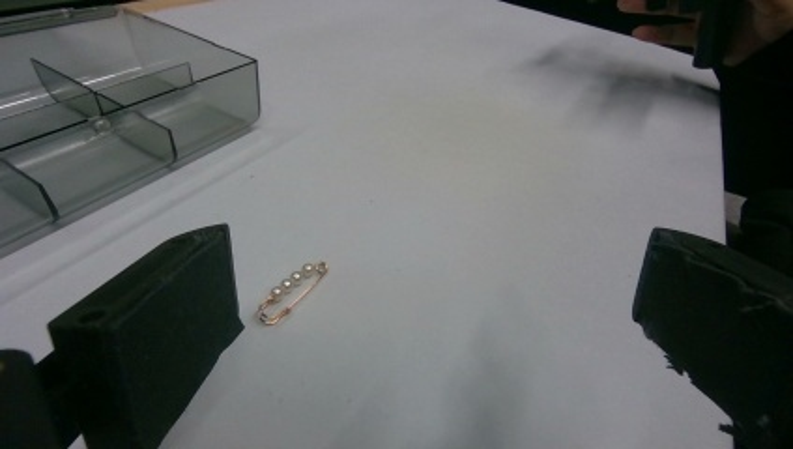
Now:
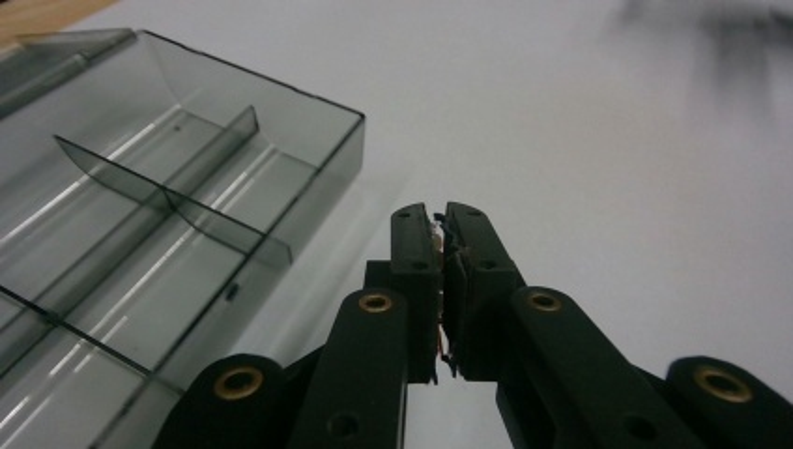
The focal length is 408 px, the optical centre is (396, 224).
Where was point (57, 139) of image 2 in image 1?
[32, 61]
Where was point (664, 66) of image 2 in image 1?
[558, 94]
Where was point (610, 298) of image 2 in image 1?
[440, 218]
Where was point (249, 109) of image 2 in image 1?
[185, 64]
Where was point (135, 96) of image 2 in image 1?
[106, 54]
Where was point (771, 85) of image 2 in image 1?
[648, 115]
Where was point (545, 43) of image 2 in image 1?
[459, 70]
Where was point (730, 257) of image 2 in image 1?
[561, 209]
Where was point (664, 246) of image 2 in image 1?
[504, 195]
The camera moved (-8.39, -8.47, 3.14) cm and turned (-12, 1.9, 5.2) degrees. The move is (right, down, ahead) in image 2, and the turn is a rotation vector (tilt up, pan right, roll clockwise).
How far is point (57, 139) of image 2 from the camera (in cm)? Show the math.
Same point in image 1: (32, 61)
Lens distortion: small
With the camera's turn undone = (32, 61) rotated by (12, -1.9, -5.2) degrees = (-55, -15)
Disparity in y = -15 − 139 = -154 px
Pixels from centre = -15 − 224 = -239 px
Depth = (focal length × move down − pixels from centre × move ahead) / disparity = (408 × (-8.47) − (-239) × 3.14) / (-154) = (-3455.76 − (-750.46)) / (-154) = -2705.3 / (-154) = 17.6 cm
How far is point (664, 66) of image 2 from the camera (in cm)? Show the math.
Same point in image 1: (558, 94)
Lens distortion: small
With the camera's turn undone = (558, 94) rotated by (12, -1.9, -5.2) degrees = (540, -21)
Disparity in x = 540 − 664 = -124 px
Pixels from centre = 540 − 396 = 144 px
Depth = (focal length × move right − pixels from centre × move ahead) / disparity = (408 × (-8.39) − 144 × 3.14) / (-124) = (-3423.12 − 452.16) / (-124) = -3875.28 / (-124) = 31.3 cm
